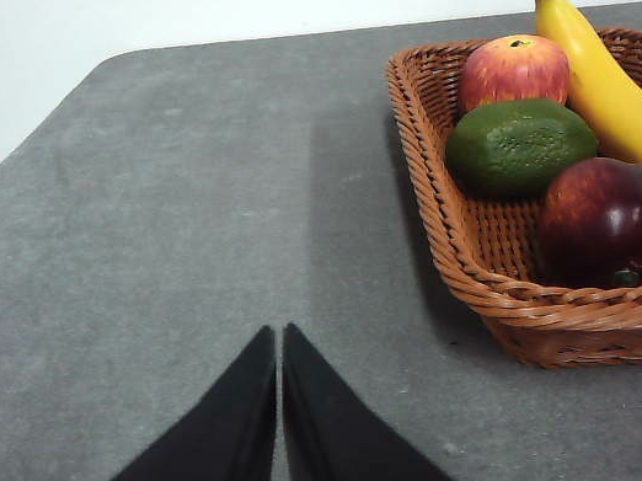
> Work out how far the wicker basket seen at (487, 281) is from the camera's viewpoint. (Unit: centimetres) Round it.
Maybe 21 centimetres.
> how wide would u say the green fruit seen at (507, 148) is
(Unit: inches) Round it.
Maybe 2 inches.
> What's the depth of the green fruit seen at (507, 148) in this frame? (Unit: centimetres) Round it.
Approximately 31 centimetres.
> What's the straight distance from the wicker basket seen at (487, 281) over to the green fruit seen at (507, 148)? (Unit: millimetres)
Close to 127 millimetres.
